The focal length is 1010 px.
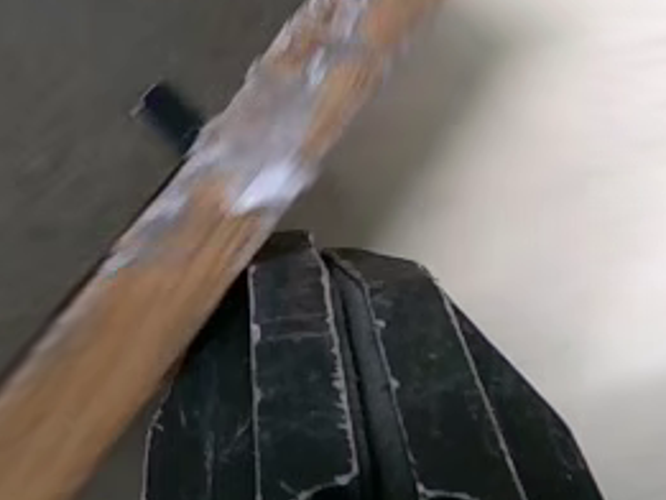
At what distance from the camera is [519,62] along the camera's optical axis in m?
0.130

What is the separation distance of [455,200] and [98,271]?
1.73 inches

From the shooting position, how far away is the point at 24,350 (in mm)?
87

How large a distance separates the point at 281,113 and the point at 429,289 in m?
0.023

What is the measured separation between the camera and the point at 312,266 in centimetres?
9.9

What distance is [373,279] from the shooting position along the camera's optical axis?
0.339 ft

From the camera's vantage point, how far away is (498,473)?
0.227 feet

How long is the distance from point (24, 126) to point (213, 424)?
3.6 centimetres

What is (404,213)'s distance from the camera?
4.26 inches

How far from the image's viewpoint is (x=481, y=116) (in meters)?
0.123

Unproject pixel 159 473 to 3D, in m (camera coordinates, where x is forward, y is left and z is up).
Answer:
(0.073, 0.013, -0.016)

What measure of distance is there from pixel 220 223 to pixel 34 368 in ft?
0.071

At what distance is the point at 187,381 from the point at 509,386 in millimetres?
26

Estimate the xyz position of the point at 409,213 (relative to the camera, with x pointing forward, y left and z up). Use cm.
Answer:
(10.9, -0.8, 0.4)

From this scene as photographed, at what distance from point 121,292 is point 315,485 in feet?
0.103

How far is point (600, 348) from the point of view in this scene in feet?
0.408

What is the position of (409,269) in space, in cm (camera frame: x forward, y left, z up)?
(10.5, -0.8, -0.2)

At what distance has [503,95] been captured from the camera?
0.415ft
